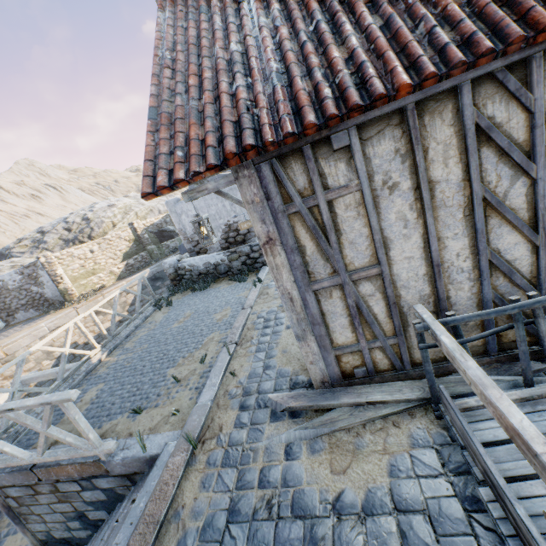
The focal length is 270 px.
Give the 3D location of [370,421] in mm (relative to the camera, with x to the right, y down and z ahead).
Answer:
(1052, 1604, 2941)

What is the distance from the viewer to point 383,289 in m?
2.90

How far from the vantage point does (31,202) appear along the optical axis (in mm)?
63594

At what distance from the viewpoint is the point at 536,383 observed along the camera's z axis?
2.64m

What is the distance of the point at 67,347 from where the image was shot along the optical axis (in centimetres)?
660

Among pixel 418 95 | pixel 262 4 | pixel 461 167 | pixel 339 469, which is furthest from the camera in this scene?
pixel 262 4

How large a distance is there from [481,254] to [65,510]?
7280 mm

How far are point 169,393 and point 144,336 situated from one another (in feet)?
10.9

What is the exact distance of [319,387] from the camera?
350 cm

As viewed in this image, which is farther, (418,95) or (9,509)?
(9,509)

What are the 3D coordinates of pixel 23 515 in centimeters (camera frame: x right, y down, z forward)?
(-453, 440, 495)

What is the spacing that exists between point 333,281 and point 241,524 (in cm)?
242

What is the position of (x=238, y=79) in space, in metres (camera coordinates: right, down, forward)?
(-0.36, -2.00, 2.82)

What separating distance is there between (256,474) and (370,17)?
4.58 metres

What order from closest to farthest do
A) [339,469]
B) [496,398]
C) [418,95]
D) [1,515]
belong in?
[496,398], [418,95], [339,469], [1,515]

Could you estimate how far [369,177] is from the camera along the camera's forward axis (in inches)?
99.0

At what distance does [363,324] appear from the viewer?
3096mm

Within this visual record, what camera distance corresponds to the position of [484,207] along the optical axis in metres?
2.48

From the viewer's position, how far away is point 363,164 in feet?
8.04

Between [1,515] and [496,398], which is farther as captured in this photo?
[1,515]

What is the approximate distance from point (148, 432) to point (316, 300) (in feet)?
10.5

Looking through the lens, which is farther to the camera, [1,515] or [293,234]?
[1,515]

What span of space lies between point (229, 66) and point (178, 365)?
4.97 m
